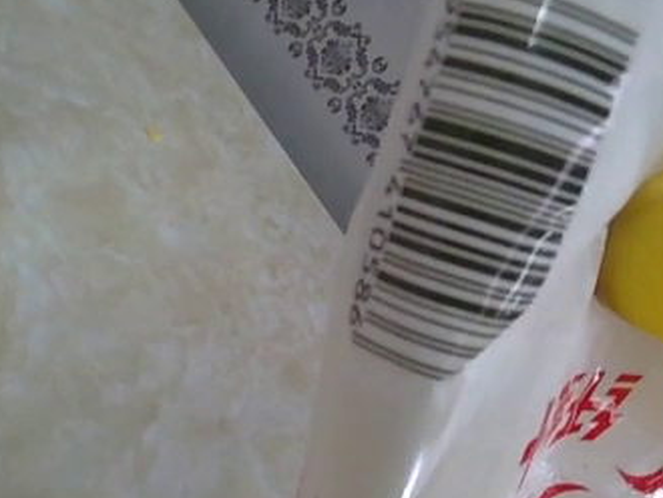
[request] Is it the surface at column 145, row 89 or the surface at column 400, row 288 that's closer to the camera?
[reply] surface at column 400, row 288
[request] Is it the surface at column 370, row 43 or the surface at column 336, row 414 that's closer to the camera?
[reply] surface at column 336, row 414
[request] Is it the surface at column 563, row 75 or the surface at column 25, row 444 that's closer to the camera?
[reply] surface at column 563, row 75
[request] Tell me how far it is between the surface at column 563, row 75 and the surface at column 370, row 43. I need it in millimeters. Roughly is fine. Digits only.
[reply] 646
